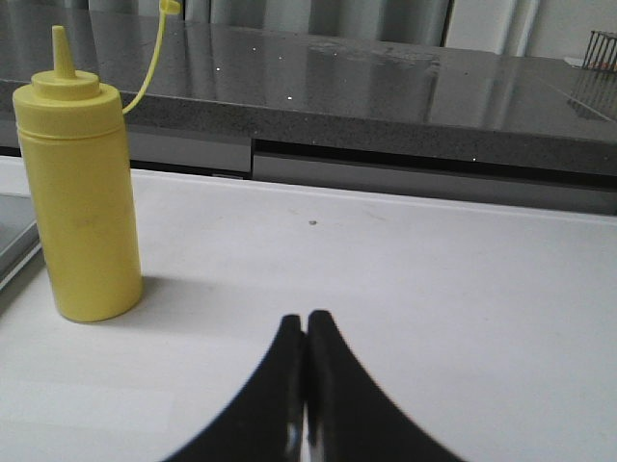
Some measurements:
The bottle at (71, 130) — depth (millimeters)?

282 millimeters

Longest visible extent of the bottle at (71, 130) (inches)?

8 inches

